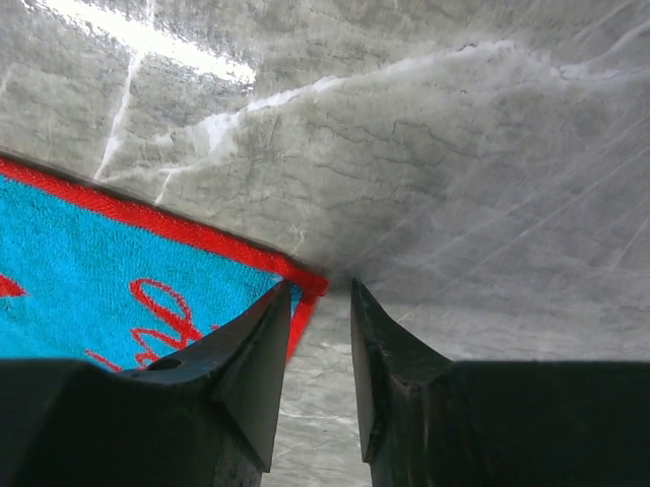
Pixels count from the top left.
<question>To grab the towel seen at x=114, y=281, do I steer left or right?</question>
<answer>left</answer>
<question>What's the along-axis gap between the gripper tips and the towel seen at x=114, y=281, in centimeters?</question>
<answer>1.0 cm</answer>
